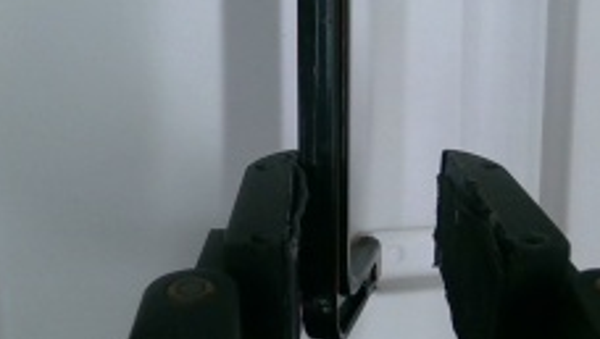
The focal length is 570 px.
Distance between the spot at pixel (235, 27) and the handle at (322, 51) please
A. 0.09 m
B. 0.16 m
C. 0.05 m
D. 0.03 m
C
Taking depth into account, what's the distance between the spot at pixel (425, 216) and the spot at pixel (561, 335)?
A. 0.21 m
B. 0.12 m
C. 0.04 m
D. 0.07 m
D
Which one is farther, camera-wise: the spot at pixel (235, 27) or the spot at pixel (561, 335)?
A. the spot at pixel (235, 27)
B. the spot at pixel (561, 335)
A
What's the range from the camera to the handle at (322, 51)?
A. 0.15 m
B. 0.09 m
B
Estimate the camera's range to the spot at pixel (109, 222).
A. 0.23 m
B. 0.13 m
B
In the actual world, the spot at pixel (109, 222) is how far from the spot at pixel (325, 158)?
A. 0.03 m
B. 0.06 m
B
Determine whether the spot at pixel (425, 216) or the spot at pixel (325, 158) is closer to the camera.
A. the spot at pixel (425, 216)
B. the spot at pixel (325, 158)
B
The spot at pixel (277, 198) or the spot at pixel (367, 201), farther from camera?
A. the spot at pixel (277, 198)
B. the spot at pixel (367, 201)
B
